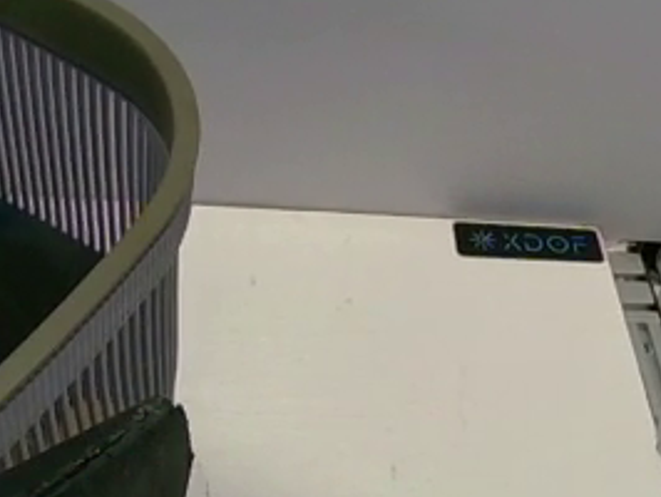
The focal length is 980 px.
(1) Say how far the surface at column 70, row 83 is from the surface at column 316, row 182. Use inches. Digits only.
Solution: 13.7
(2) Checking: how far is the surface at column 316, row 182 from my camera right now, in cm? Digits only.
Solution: 68.8
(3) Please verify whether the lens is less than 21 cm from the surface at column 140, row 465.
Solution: Yes
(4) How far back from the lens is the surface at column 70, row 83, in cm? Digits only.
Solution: 34.8
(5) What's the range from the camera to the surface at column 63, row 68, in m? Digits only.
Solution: 0.347
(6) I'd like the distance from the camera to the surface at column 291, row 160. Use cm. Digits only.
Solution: 67.5
